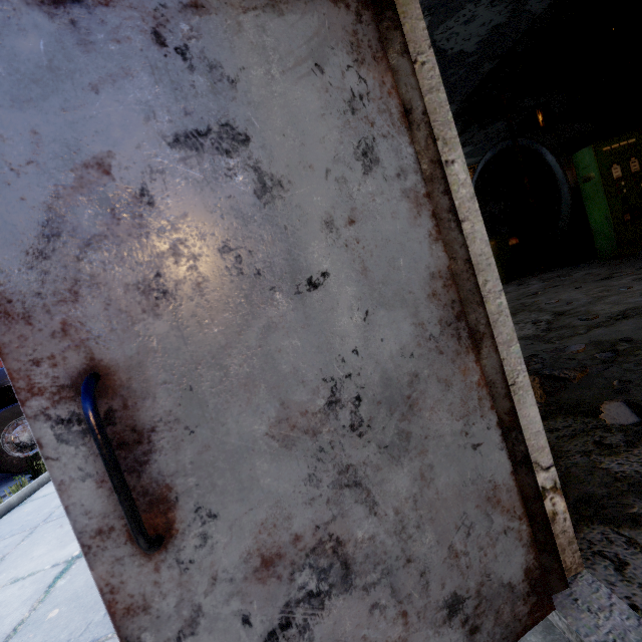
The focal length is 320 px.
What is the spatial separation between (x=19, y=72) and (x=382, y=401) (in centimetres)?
118

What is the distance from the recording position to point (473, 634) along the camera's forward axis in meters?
1.02

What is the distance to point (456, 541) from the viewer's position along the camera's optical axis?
3.30ft

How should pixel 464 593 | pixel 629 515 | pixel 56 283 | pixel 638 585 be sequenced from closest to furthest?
pixel 56 283 → pixel 464 593 → pixel 638 585 → pixel 629 515

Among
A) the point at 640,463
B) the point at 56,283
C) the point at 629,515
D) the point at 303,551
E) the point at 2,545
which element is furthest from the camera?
the point at 2,545

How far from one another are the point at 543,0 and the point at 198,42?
12.8 metres

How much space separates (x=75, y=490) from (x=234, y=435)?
0.35 meters

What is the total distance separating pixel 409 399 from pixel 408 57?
1.08 metres

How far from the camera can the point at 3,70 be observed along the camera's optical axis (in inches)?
27.5

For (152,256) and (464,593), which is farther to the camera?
(464,593)

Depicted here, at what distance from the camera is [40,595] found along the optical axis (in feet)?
7.60

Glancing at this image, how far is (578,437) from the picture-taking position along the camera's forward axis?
1917mm

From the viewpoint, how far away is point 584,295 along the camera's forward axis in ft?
16.2

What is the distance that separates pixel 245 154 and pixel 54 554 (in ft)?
12.5

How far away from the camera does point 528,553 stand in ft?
3.57

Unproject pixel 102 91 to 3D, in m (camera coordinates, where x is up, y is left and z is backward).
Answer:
(0.54, 0.51, -0.75)

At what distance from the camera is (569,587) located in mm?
1170

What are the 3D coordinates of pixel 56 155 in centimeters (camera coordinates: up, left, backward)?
(37, 59, -72)

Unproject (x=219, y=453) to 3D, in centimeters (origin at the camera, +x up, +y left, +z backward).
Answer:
(-33, 26, -81)

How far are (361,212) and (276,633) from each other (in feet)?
3.81

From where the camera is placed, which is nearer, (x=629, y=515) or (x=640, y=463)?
(x=629, y=515)

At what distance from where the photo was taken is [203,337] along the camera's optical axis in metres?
0.80
